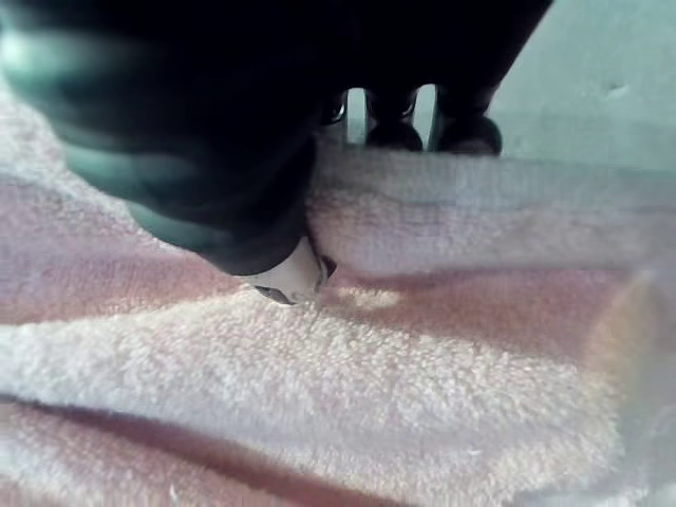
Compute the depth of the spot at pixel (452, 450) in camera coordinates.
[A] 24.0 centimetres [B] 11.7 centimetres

B

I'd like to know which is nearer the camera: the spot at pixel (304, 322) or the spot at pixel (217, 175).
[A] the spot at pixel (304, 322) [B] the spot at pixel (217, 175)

B

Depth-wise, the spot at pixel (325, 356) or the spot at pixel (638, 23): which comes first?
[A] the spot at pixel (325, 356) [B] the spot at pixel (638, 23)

A

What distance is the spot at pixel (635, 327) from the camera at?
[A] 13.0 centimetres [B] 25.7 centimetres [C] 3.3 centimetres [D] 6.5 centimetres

A

